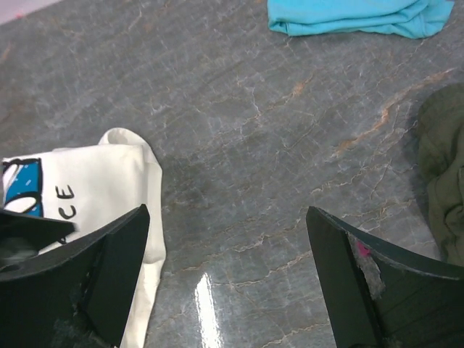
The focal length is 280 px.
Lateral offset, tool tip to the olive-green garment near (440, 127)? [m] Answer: Right by 0.21m
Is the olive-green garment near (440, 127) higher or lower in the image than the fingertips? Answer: Higher
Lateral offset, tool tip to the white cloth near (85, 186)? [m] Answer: Left by 0.19m
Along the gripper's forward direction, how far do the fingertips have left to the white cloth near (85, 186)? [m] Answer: 0.15m
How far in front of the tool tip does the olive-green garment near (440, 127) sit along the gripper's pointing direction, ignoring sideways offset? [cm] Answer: 13cm
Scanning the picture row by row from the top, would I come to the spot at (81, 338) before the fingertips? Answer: No
